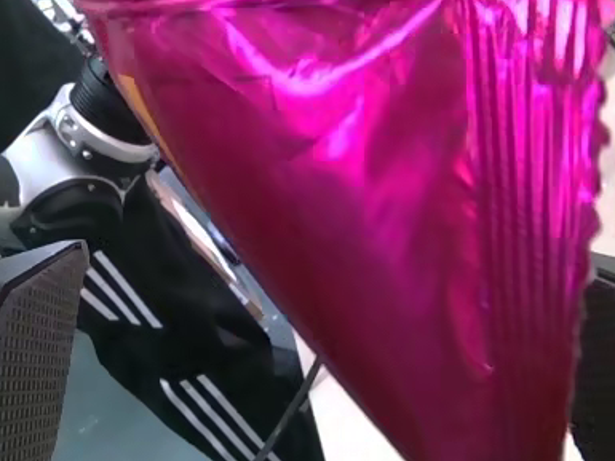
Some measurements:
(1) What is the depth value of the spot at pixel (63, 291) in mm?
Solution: 91
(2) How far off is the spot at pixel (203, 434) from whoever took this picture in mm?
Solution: 807
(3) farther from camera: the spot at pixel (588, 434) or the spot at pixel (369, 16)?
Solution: spot at pixel (588, 434)
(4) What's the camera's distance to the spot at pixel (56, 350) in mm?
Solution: 88
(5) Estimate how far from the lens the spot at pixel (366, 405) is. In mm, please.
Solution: 83
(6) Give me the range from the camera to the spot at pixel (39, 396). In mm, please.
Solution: 80
